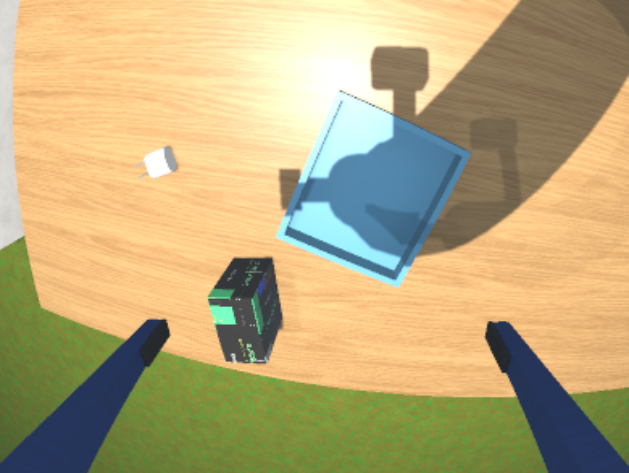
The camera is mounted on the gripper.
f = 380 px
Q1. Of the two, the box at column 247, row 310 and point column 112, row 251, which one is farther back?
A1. point column 112, row 251

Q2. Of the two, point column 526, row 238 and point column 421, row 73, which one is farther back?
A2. point column 526, row 238

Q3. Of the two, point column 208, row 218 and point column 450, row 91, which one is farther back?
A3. point column 208, row 218

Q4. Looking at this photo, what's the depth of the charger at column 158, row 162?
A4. 14.0 inches

